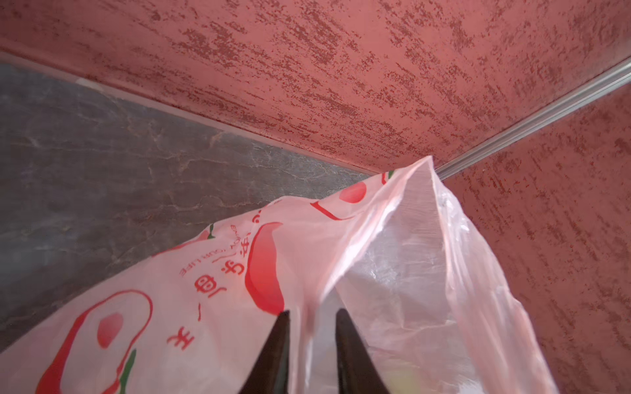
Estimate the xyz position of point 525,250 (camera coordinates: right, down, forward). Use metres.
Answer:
(0.582, 0.141, 0.607)

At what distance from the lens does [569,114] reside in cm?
57.0

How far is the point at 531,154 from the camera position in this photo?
0.619m

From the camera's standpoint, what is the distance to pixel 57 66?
10.87 inches

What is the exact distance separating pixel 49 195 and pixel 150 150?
106mm

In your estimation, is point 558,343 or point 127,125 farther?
point 558,343

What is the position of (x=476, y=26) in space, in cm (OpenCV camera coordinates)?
(25.2, -24.5, 34.1)

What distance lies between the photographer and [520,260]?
61.2cm

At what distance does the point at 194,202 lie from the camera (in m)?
0.308

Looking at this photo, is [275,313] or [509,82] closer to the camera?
[275,313]

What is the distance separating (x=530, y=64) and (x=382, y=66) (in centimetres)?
32.1

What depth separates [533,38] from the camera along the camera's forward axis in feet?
1.253

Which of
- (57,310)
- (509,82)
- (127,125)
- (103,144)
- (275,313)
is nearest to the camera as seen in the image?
(275,313)

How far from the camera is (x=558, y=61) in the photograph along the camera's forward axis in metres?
0.447

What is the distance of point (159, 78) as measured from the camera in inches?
12.86

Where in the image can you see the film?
(375, 273)

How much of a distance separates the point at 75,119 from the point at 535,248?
0.963 meters

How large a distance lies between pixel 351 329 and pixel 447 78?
49.1 cm
